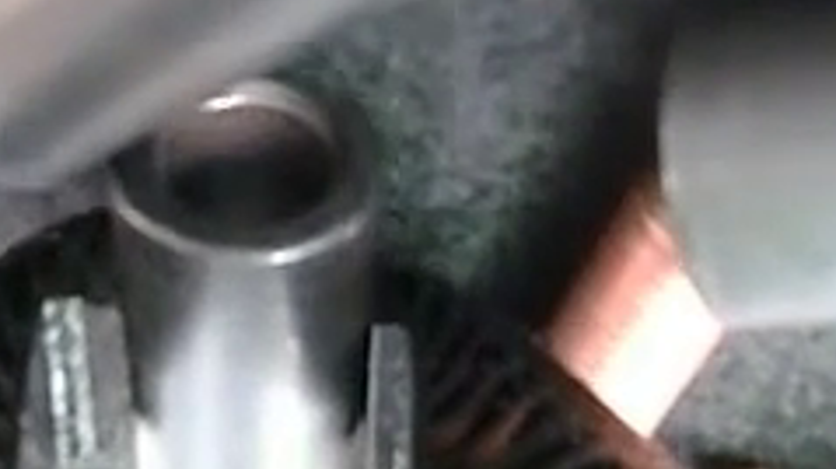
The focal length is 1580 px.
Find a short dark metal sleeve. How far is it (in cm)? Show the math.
Position in the image: (239, 253)
Edges: (124, 315), (372, 315)
Size in the image = 372 - 124 = 248 px
Actual size: about 1.8 cm
Distance from the camera = focal length * actual size / size in the image = 1580 * 1.8 / 248 = 11.5 cm
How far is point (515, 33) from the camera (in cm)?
11.2
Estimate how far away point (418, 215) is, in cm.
12.9
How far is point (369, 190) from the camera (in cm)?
11.1
